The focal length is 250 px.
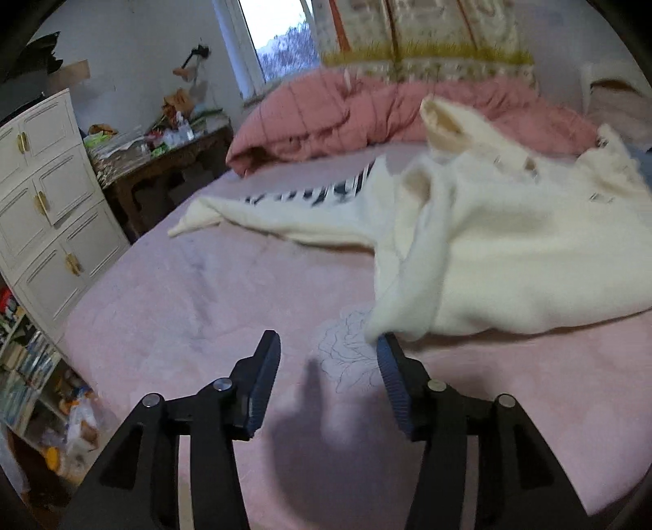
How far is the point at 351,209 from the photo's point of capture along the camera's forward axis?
32.3 cm

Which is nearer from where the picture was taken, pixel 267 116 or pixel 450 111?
pixel 450 111

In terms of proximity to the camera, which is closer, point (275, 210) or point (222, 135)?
point (275, 210)

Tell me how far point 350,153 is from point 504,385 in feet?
2.13

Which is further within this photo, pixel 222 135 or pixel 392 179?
pixel 222 135

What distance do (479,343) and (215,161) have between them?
5.862ft

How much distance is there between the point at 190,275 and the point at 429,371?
29.8 centimetres

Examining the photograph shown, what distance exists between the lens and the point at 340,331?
0.18m

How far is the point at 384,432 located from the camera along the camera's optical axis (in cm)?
11.4

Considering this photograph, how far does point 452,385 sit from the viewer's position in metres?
0.12

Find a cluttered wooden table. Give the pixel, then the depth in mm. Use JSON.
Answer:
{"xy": [162, 159], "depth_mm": 1003}

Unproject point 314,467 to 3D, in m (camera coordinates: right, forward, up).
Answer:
(-0.005, 0.106, -0.105)

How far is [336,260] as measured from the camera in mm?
249

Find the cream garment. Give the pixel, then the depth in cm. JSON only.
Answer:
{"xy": [509, 253], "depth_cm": 11.4}

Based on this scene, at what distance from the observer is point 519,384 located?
10.7 centimetres

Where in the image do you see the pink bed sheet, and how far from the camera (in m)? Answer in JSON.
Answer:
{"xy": [183, 294], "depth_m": 0.269}

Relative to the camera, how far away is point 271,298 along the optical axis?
22.7 cm

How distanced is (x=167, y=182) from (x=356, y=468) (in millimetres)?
1755

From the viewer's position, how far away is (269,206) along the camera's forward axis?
40.9cm

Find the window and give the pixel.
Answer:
(281, 36)

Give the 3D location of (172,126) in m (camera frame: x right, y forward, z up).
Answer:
(-0.942, 1.145, 0.903)
